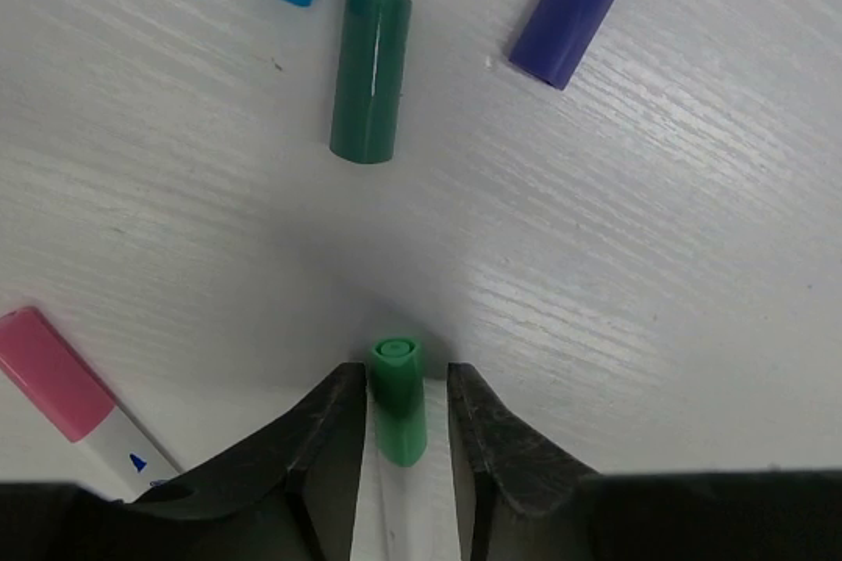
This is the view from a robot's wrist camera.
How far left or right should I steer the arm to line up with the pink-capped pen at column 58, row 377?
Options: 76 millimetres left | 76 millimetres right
76 millimetres left
